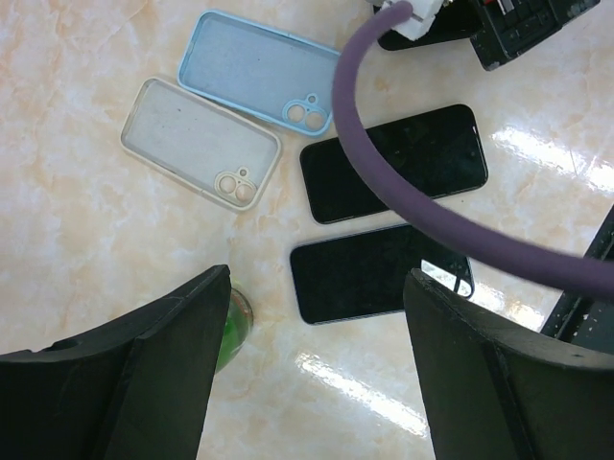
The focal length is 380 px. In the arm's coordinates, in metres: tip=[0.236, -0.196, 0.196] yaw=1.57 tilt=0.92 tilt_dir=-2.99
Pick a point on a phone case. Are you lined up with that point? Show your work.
Phone case: at (190, 138)
Going straight down, the gripper lands at: (355, 259)
Gap right in the image ≈ -0.153 m
Gap up in the image ≈ 0.112 m
Image right, in the arm's axes = (cos(yaw), sin(yaw)) = (cos(1.57), sin(1.57)) = (0.001, 1.000)
Image up, in the arm's axes = (-sin(yaw), cos(yaw)) = (-1.000, 0.001)
Move = gap right × image right + gap up × image up = -0.153 × (0.001, 1.000) + 0.112 × (-1.000, 0.001) = (-0.112, -0.153) m
Target = tip + move = (0.236, -0.196) + (-0.112, -0.153) = (0.124, -0.349) m
Distance to move = √((-0.112)² + (-0.153)²) = 0.190 m
Lined up (within 0.02 m)? 0.190 ≥ 0.02, so no
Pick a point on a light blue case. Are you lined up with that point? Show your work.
Light blue case: at (256, 69)
Going straight down, the gripper lands at: (355, 259)
Gap right in the image ≈ -0.087 m
Gap up in the image ≈ 0.170 m
Image right, in the arm's axes = (cos(yaw), sin(yaw)) = (cos(1.57), sin(1.57)) = (0.001, 1.000)
Image up, in the arm's axes = (-sin(yaw), cos(yaw)) = (-1.000, 0.001)
Move = gap right × image right + gap up × image up = -0.087 × (0.001, 1.000) + 0.170 × (-1.000, 0.001) = (-0.170, -0.087) m
Target = tip + move = (0.236, -0.196) + (-0.170, -0.087) = (0.066, -0.283) m
Distance to move = √((-0.170)² + (-0.087)²) = 0.191 m
Lined up (within 0.02 m)? 0.191 ≥ 0.02, so no
